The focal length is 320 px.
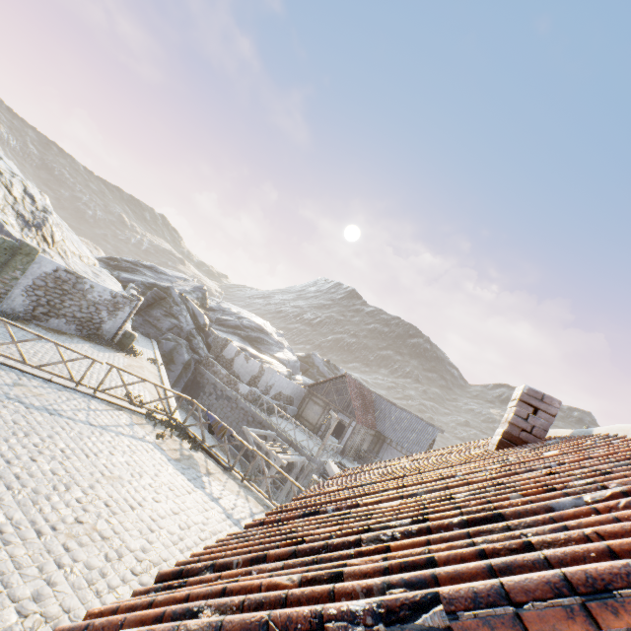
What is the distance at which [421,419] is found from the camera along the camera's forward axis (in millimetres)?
30312

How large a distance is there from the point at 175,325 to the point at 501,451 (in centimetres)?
2736

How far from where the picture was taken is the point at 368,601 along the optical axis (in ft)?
3.88

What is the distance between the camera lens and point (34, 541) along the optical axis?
17.4 ft

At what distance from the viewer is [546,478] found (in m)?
2.43

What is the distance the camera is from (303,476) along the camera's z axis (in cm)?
1994

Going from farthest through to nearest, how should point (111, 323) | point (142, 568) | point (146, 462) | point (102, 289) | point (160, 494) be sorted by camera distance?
1. point (111, 323)
2. point (102, 289)
3. point (146, 462)
4. point (160, 494)
5. point (142, 568)

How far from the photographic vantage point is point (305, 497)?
4.79 metres

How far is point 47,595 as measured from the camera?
4.69m

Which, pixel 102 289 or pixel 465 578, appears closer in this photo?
pixel 465 578

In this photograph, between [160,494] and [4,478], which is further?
[160,494]

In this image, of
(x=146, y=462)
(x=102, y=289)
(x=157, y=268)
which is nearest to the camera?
(x=146, y=462)

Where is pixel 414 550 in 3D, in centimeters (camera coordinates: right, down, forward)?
(51, 122, 164)

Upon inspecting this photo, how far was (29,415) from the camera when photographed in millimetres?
8328

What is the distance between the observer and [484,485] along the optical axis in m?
2.66

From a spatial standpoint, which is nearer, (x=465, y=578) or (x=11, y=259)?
(x=465, y=578)

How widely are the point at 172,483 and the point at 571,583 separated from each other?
1021 cm

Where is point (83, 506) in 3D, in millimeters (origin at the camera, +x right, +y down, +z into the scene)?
(-4830, 3968, 6562)

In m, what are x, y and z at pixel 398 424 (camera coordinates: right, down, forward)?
(7.91, 10.34, 29.95)

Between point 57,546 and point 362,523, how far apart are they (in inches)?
245

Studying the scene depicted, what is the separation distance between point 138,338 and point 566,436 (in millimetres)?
26086

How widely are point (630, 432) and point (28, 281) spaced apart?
1946 cm

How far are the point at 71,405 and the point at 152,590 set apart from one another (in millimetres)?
10281
